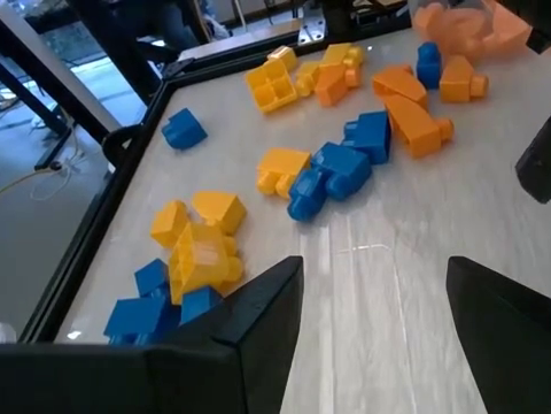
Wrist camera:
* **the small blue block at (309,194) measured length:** 6.2 centimeters.
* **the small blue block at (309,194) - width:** 4.3 centimeters.
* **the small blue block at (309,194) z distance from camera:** 42.0 centimeters.
